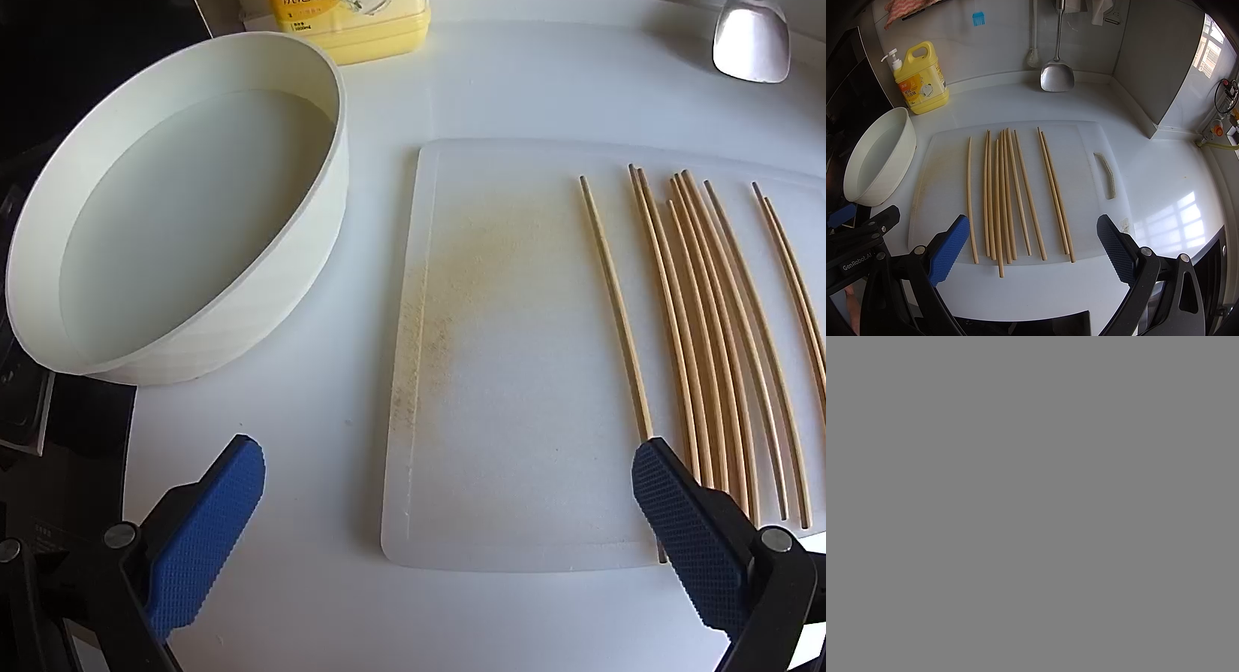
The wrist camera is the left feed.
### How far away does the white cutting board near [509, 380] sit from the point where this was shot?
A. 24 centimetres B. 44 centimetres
A

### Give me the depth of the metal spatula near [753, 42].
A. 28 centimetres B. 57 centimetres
A

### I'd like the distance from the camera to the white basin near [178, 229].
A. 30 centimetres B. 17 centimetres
A

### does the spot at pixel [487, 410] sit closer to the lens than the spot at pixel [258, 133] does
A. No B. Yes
B

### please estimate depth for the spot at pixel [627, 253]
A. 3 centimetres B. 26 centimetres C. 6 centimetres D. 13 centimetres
B

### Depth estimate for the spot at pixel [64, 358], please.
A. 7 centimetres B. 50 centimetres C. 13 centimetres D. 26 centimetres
D

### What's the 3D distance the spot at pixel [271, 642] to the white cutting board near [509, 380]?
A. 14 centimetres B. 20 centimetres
B

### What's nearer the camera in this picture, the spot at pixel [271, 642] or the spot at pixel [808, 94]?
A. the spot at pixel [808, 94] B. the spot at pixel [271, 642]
B

